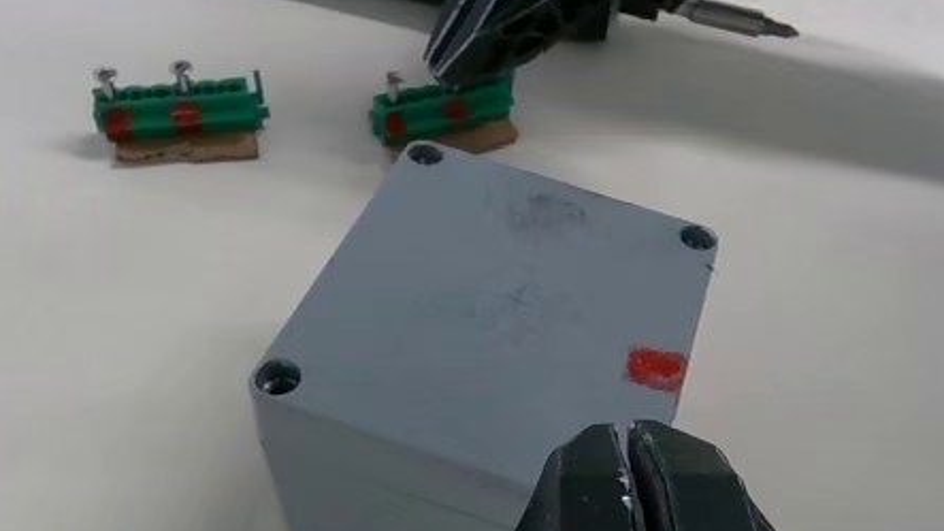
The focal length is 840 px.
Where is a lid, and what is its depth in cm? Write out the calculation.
Position in the image: (503, 312)
Opposite edges: (328, 265), (681, 383)
Span in pixels = √((681 − 328)² + (383 − 265)²) = 372 px
Actual span ≈ 7.1 cm
Distance = focal length × actual span / span in pixels = 840 × 7.1 / 372 = 16.0 cm
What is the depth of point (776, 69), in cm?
33.0
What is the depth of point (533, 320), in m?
0.160
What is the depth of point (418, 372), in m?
0.148
